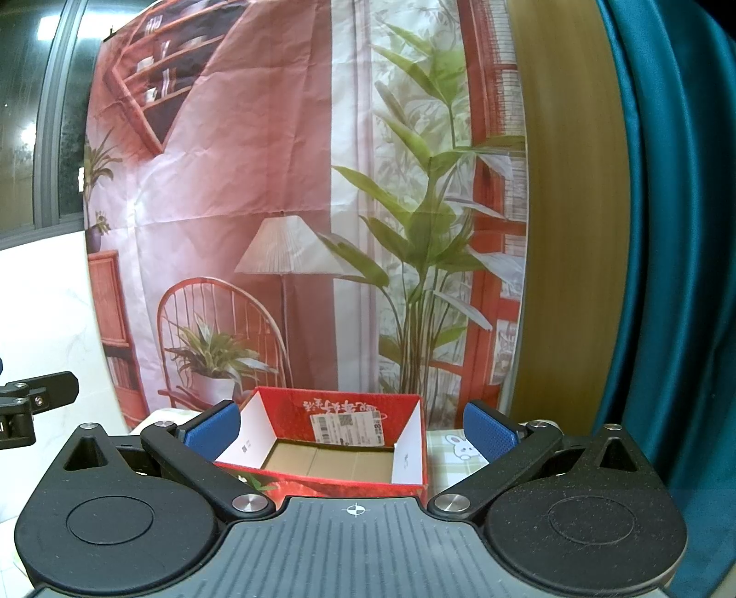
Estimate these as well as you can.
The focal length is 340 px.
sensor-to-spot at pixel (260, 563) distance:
4.2 centimetres
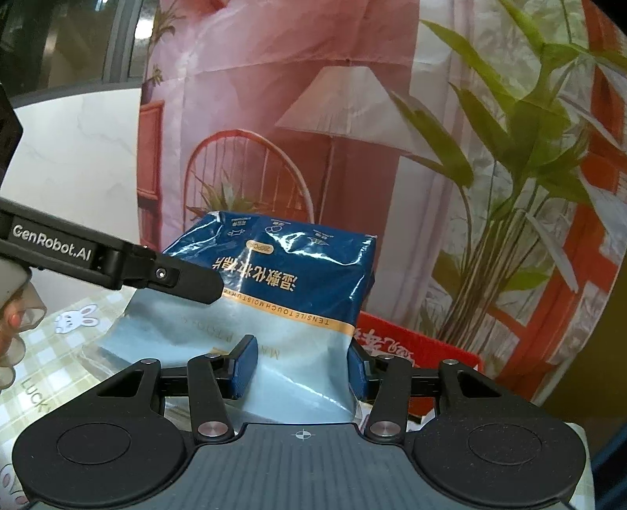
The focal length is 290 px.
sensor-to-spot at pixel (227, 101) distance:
52.3 centimetres
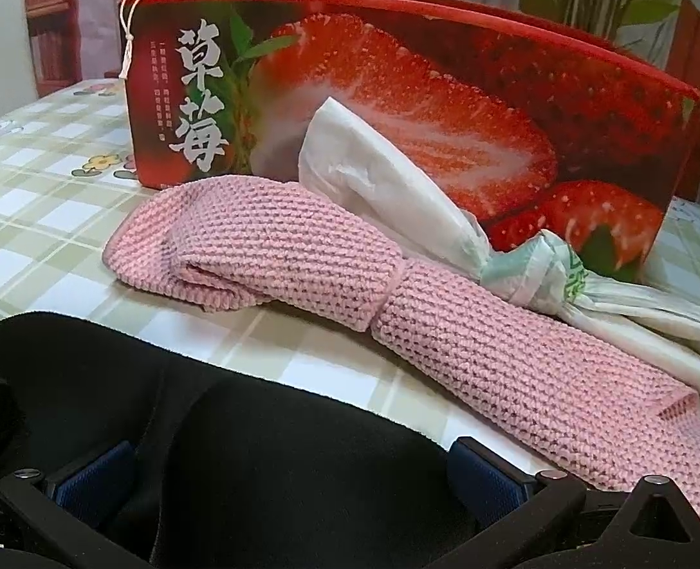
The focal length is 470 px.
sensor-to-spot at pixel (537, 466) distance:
15.7 centimetres
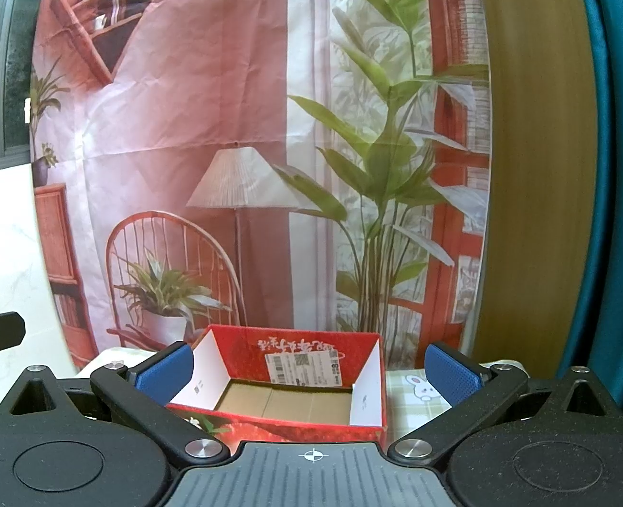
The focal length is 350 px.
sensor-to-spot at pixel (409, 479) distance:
4.9 centimetres
